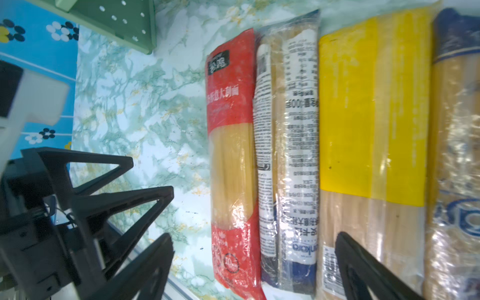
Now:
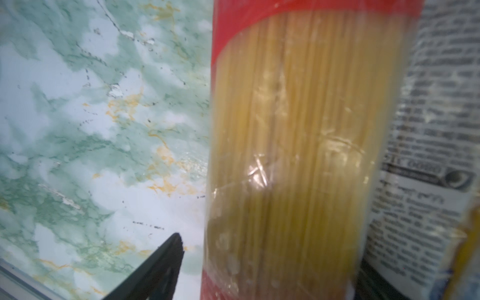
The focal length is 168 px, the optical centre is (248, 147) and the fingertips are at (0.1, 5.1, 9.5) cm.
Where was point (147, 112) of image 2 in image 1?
[190, 159]
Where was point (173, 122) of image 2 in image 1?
[199, 162]
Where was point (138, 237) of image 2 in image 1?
[188, 219]
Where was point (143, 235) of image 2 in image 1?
[190, 218]
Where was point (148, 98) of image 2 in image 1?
[190, 154]
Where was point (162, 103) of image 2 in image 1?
[195, 155]
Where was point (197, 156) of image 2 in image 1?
[208, 175]
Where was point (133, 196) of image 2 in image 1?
[185, 198]
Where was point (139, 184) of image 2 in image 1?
[188, 192]
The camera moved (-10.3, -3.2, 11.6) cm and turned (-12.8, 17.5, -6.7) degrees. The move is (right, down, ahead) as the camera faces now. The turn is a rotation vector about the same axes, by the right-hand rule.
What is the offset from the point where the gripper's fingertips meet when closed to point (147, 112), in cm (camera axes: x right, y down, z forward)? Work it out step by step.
Match in image 1: (190, 159)
Lens distortion: small
With the camera's turn undone = (190, 159) rotated by (12.8, -17.5, 6.7) degrees = (123, 108)
Disparity in x = 123 - 147 = -24 px
Pixels from centre = 123 - 248 = -125 px
Depth = (focal length * move right - pixels from centre * move ahead) / disparity = (168 * (-10.3) - (-125) * 11.6) / (-24) = (-1730.4 - (-1450)) / (-24) = -280.4 / (-24) = 11.7 cm
Right of the camera: about -7.1 cm
Down from the camera: about -2.3 cm
Offset = (right, down, depth) - fingertips = (-7.1, -2.3, 11.7) - (0.1, 5.1, 9.5) = (-7.2, -7.4, 2.2) cm
Between the fingers? no
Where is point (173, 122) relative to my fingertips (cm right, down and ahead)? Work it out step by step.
Match in image 1: (199, 162)
Lens distortion: small
With the camera's turn undone = (199, 162) rotated by (12.8, -17.5, 6.7) degrees = (135, 113)
Disparity in x = 135 - 173 = -38 px
Pixels from centre = 135 - 248 = -113 px
Depth = (focal length * move right - pixels from centre * move ahead) / disparity = (168 * (-10.3) - (-113) * 11.6) / (-38) = (-1730.4 - (-1310.8)) / (-38) = -419.6 / (-38) = 11.0 cm
Right of the camera: about -5.0 cm
Down from the camera: about -1.5 cm
Offset = (right, down, depth) - fingertips = (-5.0, -1.5, 11.0) - (0.1, 5.1, 9.5) = (-5.1, -6.6, 1.5) cm
Between the fingers? no
